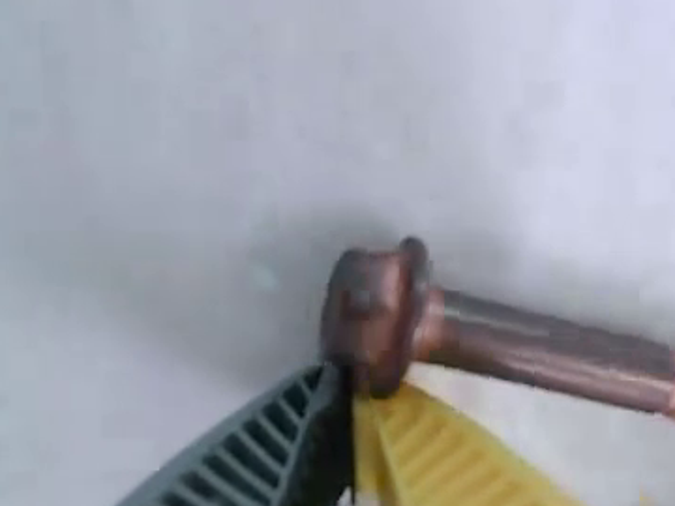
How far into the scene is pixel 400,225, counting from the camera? About 11.4 cm.
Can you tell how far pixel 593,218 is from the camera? About 11.2 cm.
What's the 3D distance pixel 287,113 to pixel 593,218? About 4.3 cm.
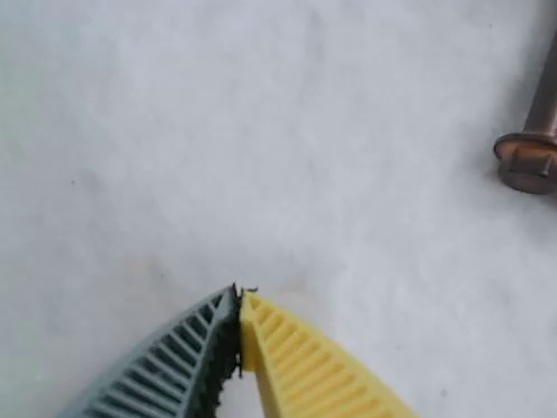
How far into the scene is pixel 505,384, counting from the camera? About 13.4 cm.
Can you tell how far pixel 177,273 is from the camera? About 14.2 cm.
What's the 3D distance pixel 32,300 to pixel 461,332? About 11.9 cm.
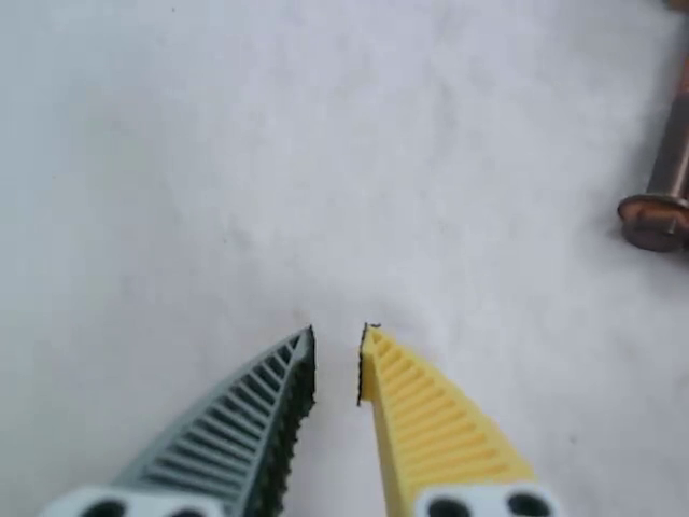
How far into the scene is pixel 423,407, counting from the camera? About 10.3 cm.
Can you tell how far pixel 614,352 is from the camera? About 13.6 cm.
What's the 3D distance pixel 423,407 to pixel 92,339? About 11.6 cm.
